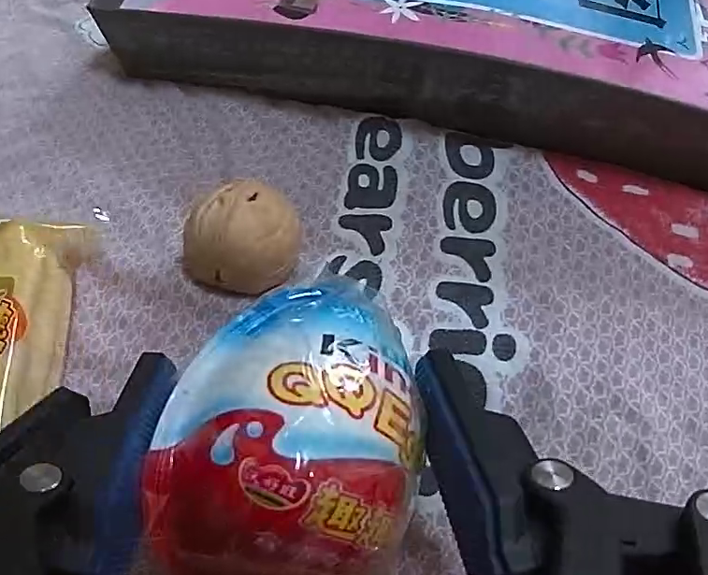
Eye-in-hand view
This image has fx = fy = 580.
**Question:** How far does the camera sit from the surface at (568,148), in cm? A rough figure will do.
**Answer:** 17 cm.

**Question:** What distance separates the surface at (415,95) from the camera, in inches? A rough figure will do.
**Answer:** 7 in.

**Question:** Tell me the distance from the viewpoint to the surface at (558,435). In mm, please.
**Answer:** 130 mm.

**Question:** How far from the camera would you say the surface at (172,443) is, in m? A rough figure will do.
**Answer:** 0.09 m.

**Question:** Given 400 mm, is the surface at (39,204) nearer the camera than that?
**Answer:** Yep.

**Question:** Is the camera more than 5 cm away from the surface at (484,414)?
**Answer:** Yep.

